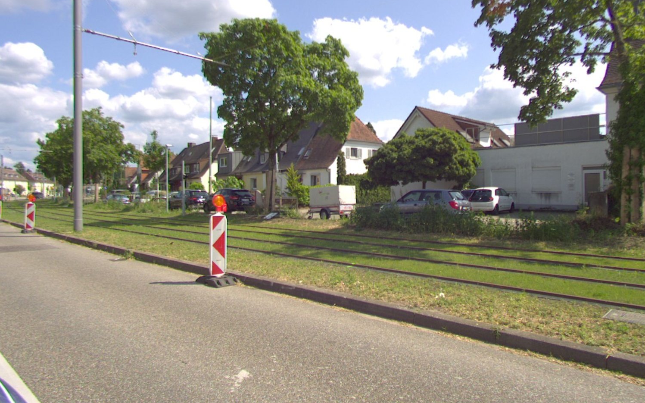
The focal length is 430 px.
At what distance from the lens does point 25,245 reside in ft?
42.3

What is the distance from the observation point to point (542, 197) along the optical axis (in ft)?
85.3

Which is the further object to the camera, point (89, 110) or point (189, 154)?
point (189, 154)

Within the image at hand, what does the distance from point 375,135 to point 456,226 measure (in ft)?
103

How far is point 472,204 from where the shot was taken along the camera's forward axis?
13536 mm

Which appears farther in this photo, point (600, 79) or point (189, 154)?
point (189, 154)

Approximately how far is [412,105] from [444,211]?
19591 millimetres

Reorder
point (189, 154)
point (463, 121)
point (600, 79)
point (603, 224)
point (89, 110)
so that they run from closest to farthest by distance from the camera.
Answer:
point (603, 224) → point (600, 79) → point (463, 121) → point (89, 110) → point (189, 154)

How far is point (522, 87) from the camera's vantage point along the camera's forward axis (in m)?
14.0

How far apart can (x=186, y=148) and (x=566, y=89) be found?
74335mm

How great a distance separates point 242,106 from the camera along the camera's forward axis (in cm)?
2387

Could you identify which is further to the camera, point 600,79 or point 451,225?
point 600,79

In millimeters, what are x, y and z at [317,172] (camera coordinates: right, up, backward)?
(-399, 2713, -41377)

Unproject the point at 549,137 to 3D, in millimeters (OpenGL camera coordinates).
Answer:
(14283, 3901, -26036)

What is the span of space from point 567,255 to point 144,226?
16.8 metres

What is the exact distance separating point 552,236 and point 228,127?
791 inches

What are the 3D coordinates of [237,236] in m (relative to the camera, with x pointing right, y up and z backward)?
(-2.69, -1.08, -14.06)

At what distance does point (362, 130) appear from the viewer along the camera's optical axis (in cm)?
4335

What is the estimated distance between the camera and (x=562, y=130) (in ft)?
83.6

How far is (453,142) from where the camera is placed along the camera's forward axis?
81.8 ft

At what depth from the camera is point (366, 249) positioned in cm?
1033

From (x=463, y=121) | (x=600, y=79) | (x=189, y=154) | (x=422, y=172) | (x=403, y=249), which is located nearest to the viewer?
(x=403, y=249)

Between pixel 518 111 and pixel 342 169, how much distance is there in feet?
78.4
